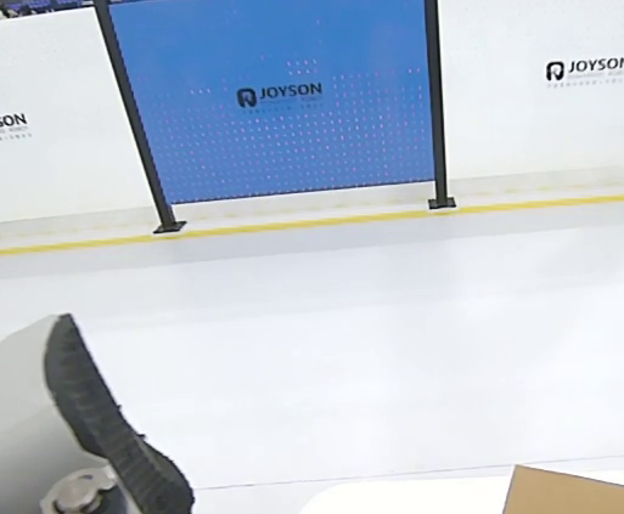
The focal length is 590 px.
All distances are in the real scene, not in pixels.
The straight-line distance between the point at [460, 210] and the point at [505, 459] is 168 cm.
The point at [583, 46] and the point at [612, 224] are 80 cm apart.
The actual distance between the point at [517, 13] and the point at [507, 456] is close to 201 cm.
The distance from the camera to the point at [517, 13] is 255 cm.
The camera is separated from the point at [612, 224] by 246 cm.
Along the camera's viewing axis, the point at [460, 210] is 281 cm out.
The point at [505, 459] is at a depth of 131 cm.
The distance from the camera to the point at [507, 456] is 133 cm.
